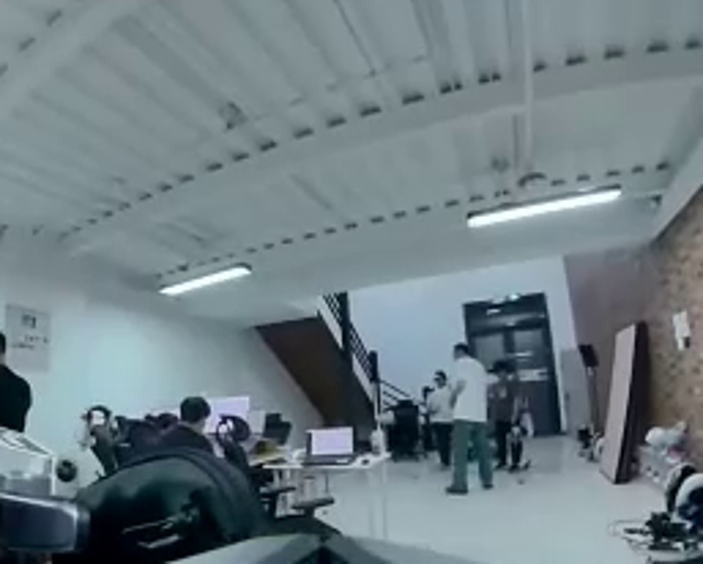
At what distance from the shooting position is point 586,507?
3027mm

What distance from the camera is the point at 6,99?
166.6 cm

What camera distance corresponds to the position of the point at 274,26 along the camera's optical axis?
1840mm

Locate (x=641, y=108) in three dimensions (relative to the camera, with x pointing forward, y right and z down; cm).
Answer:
(248.1, 196.4, -122.3)

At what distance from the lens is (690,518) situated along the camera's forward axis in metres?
2.18

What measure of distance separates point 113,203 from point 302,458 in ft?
8.50

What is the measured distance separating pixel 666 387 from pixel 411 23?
12.598ft

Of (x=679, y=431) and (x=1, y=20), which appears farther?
(x=679, y=431)

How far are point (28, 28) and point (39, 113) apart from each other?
0.67 m

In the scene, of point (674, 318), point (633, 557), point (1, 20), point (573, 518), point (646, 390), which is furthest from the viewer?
point (646, 390)

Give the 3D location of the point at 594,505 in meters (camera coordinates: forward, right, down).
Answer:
(3.084, 2.200, 1.906)

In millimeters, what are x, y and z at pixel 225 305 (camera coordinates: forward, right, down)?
(4965, -1549, 268)

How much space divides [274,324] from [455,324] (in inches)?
92.52

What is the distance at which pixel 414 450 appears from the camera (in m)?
5.16

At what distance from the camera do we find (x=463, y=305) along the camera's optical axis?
5301mm

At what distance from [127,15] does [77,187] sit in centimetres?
171.7

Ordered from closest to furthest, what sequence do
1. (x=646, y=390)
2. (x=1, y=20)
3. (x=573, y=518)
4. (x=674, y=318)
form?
(x=1, y=20)
(x=573, y=518)
(x=674, y=318)
(x=646, y=390)

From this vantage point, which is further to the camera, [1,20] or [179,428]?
[179,428]

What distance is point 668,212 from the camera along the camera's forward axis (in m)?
3.18

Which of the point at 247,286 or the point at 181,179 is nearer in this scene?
the point at 181,179

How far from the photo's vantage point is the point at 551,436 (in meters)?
5.01

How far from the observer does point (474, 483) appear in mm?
4257

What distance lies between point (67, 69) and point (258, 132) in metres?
1.20
